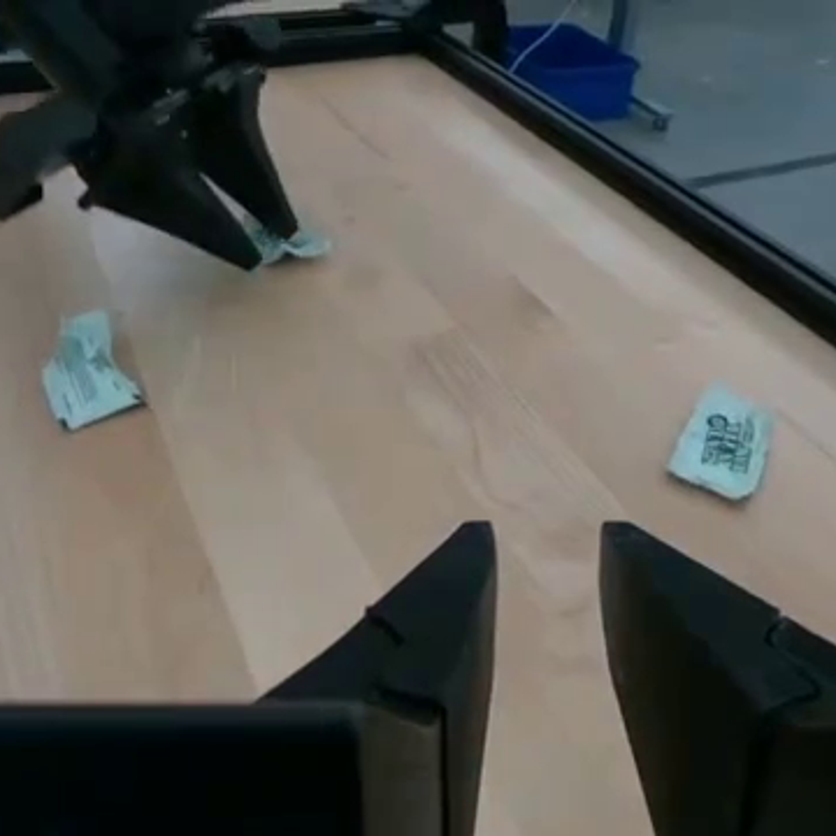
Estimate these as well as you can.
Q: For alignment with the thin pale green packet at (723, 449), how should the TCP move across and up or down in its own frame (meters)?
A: right 0.091, down 0.060
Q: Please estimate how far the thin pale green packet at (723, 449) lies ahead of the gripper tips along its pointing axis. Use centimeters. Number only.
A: 18.4
